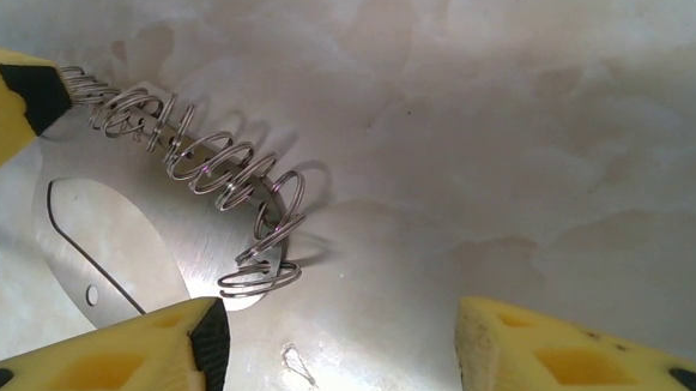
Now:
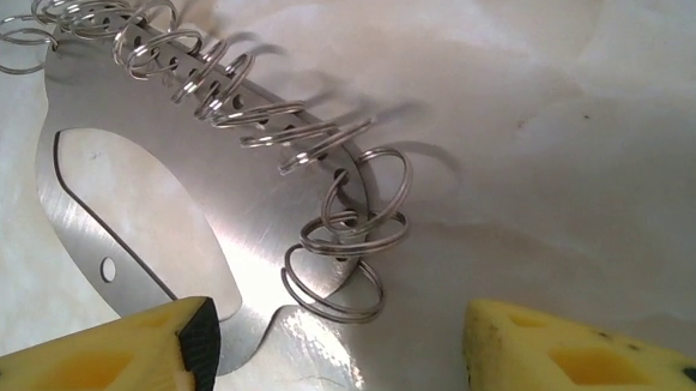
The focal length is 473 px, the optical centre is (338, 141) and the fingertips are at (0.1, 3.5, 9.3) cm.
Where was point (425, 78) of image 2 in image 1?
[306, 101]
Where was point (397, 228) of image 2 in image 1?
[296, 219]
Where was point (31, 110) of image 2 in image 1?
[26, 166]
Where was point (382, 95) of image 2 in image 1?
[279, 118]
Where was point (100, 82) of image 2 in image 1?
[83, 139]
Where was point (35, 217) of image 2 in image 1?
[30, 257]
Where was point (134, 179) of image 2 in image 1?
[109, 211]
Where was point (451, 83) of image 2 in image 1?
[323, 102]
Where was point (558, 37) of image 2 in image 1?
[388, 60]
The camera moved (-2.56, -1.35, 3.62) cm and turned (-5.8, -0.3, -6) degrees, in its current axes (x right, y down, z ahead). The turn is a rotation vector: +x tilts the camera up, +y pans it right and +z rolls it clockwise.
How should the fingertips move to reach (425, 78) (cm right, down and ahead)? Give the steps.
Same point in image 1: (306, 101)
Lens distortion: small
Corrected for the turn = (306, 101) rotated by (5.8, 0.3, 6) degrees = (315, 49)
Shift in x = 315 - 425 = -110 px
Pixels from centre = 315 - 338 = -23 px
Depth = (focal length · move right - pixels from centre · move ahead) / shift = (473 · (-2.56) - (-23) · 3.62) / (-110) = (-1210.88 - (-83.26)) / (-110) = -1127.62 / (-110) = 10.3 cm
Right of the camera = (x - centre x) · depth / focal length = (425 - 338) · 10.3 / 473 = 1.9 cm
Down from the camera = (y - centre y) · depth / focal length = (78 - 141) · 10.3 / 473 = -1.4 cm
Offset = (right, down, depth) - fingertips = (1.9, -1.4, 10.3) - (0.1, 3.5, 9.3) = (1.8, -4.9, 1.0) cm
Would the fingertips close on that exact spot? no
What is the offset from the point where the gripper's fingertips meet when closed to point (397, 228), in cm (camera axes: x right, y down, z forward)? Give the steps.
Same point in image 1: (296, 219)
Lens distortion: small
Corrected for the turn = (296, 219) rotated by (5.8, 0.3, 6) degrees = (294, 166)
Shift in x = 294 - 397 = -103 px
Pixels from centre = 294 - 338 = -44 px
Depth = (focal length · move right - pixels from centre · move ahead) / shift = (473 · (-2.56) - (-44) · 3.62) / (-103) = (-1210.88 - (-159.28)) / (-103) = -1051.6 / (-103) = 10.2 cm
Right of the camera = (x - centre x) · depth / focal length = (397 - 338) · 10.2 / 473 = 1.3 cm
Down from the camera = (y - centre y) · depth / focal length = (228 - 141) · 10.2 / 473 = 1.9 cm
Offset = (right, down, depth) - fingertips = (1.3, 1.9, 10.2) - (0.1, 3.5, 9.3) = (1.2, -1.6, 0.9) cm
Would the fingertips close on that exact spot? maybe
